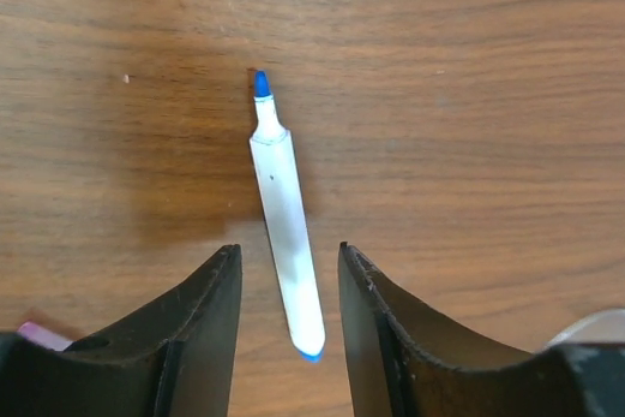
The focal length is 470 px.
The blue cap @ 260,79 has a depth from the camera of 13.5 centimetres.
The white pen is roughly 1.3 centimetres across.
